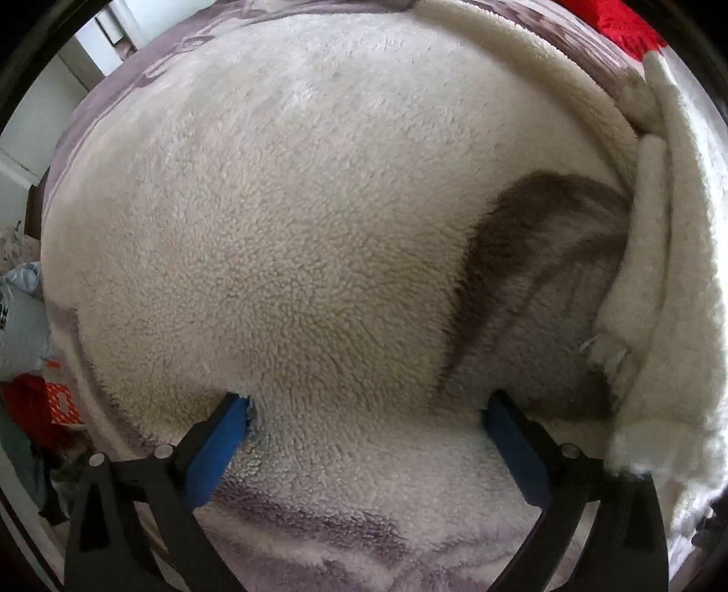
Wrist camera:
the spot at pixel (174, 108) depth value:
11.0cm.
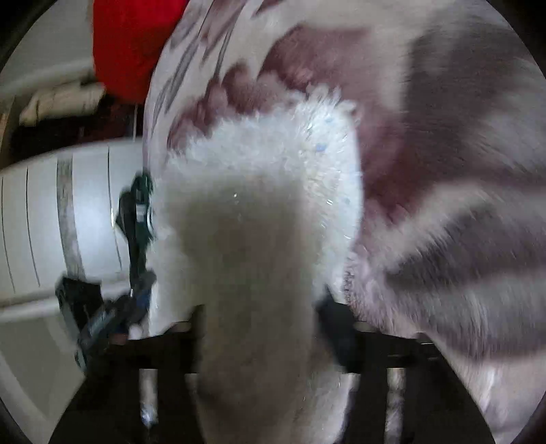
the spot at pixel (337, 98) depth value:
11.5cm.
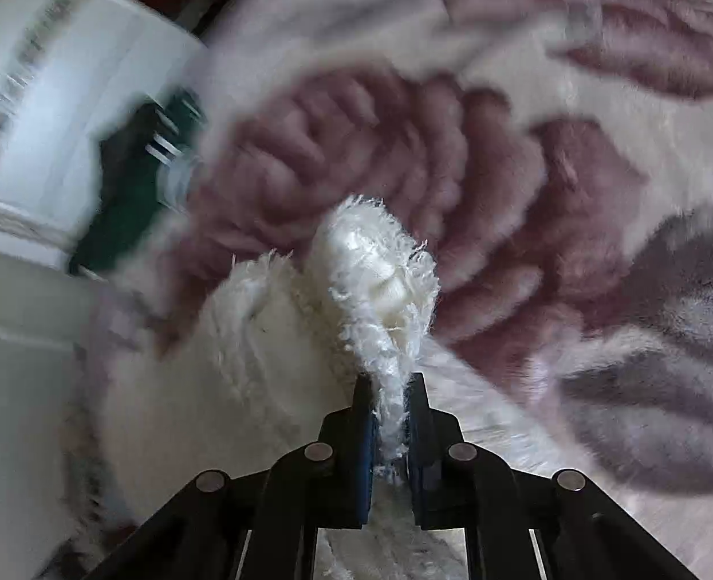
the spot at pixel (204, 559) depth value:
4.9cm.
